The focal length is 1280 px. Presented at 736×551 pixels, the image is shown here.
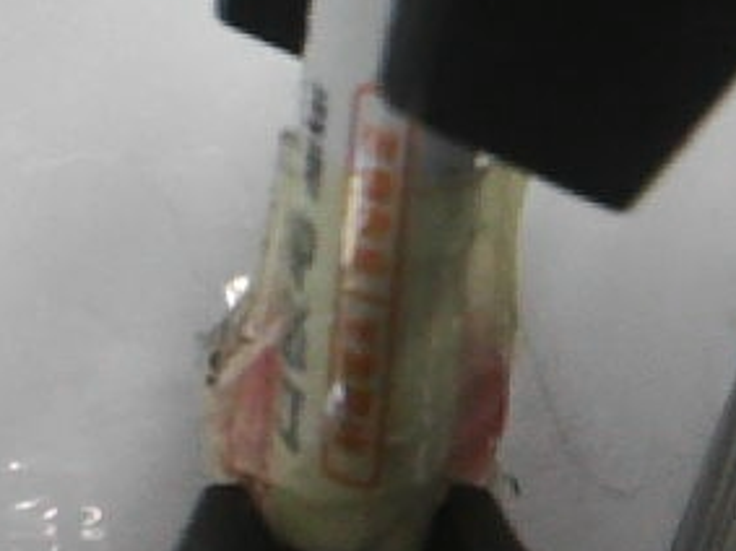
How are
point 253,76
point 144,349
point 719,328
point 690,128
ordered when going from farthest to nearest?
point 719,328, point 253,76, point 144,349, point 690,128

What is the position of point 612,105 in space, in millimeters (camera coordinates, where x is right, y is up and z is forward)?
(15, 10, 78)

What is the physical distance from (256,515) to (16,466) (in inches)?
3.37

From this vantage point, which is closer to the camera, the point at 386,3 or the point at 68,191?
the point at 386,3

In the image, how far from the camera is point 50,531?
180 mm

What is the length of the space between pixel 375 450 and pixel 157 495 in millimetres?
89

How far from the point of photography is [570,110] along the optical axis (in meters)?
0.078

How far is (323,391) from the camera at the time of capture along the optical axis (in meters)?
0.107

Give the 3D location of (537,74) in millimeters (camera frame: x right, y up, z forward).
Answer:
(10, 12, 77)

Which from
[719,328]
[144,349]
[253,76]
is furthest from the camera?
[719,328]

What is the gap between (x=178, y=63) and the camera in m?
0.223

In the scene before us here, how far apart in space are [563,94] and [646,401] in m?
0.179

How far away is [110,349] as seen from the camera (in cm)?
19.5

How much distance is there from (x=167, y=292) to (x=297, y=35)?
0.299 feet

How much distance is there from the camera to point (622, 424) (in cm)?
24.2

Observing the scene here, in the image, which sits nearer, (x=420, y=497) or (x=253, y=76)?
(x=420, y=497)

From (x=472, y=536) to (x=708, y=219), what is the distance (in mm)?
191

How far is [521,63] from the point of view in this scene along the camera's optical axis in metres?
0.076

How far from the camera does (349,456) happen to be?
10.8cm

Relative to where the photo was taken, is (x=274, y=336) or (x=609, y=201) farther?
(x=274, y=336)

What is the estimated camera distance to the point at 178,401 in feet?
0.646

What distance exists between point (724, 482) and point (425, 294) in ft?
0.524

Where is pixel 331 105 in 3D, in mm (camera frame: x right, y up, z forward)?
(-3, 14, 101)
